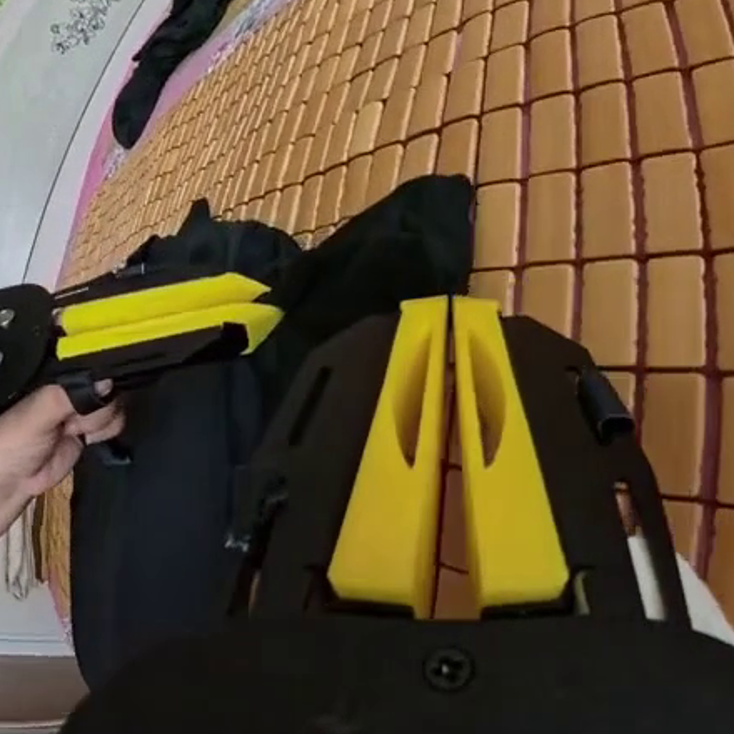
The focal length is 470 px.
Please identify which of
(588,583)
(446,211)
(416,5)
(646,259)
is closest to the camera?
(588,583)

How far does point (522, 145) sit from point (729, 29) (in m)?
0.101

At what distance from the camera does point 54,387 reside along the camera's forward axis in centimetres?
20.5

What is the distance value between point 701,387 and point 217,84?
2.040 feet

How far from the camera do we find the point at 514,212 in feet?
0.577

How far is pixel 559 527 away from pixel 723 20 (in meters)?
0.196

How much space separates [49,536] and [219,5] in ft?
3.312

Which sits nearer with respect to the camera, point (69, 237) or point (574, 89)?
point (574, 89)

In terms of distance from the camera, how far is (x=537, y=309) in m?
0.163

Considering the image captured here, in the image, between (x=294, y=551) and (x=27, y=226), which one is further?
(x=27, y=226)

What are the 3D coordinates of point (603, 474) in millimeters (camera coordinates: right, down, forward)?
(38, 19, 70)

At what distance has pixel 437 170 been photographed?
0.692 ft

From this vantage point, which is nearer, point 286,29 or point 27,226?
point 286,29

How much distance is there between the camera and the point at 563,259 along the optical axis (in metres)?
0.158

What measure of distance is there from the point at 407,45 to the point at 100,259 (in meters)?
0.731

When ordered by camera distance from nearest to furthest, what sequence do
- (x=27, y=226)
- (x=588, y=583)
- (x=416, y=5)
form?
(x=588, y=583), (x=416, y=5), (x=27, y=226)

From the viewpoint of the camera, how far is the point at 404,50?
0.820 ft

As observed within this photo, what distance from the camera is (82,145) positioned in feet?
3.821

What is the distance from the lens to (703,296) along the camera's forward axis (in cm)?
12.0

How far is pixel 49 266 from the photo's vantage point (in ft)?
3.788

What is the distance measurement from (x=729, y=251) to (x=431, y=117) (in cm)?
16.4

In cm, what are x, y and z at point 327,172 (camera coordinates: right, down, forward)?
(-2.8, -12.2, 28.3)

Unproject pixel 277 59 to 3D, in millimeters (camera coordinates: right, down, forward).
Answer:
(-98, -294, 396)
